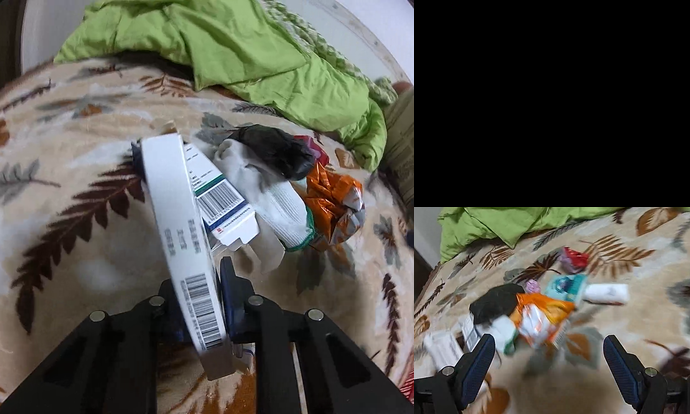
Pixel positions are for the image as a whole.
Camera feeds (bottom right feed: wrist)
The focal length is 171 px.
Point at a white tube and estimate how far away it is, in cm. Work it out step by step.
Location: (606, 292)
Edges: (605, 304), (606, 283)
Size in the image = sqrt((606 - 605)**2 + (304 - 283)**2) = 21 px
Physical size ~ 3.1 cm
Distance = focal length * physical size / size in the image = 171 * 3.1 / 21 = 25.2 cm
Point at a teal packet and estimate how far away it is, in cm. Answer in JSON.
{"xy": [566, 286], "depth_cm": 27.2}
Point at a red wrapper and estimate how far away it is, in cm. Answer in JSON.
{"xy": [574, 259], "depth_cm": 29.8}
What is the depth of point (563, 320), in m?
0.232
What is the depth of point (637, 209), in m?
0.412
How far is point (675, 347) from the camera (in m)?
0.160
